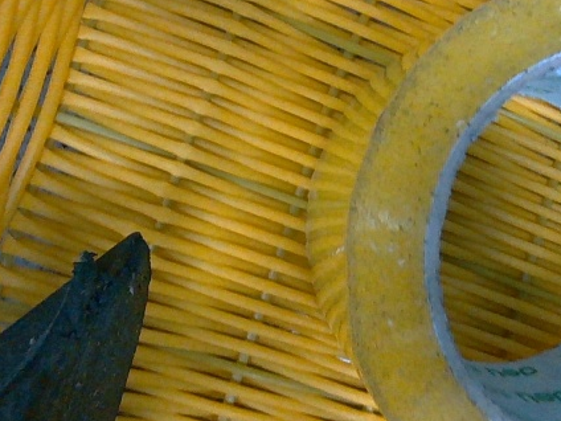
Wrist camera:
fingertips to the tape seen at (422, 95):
3 centimetres
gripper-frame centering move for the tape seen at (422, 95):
1 centimetre to the right, 3 centimetres up
